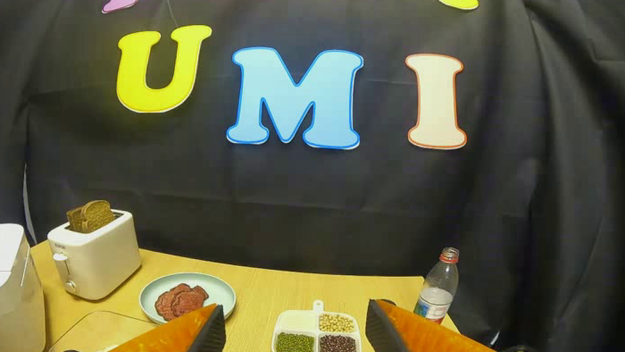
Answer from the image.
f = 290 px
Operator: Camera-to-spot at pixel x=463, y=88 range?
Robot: About 27.9in.
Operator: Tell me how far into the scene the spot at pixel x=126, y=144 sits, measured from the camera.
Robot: About 29.6in.
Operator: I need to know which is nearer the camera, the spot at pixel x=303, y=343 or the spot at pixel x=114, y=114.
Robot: The spot at pixel x=303, y=343.
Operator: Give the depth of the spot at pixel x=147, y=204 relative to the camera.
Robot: About 30.5in.
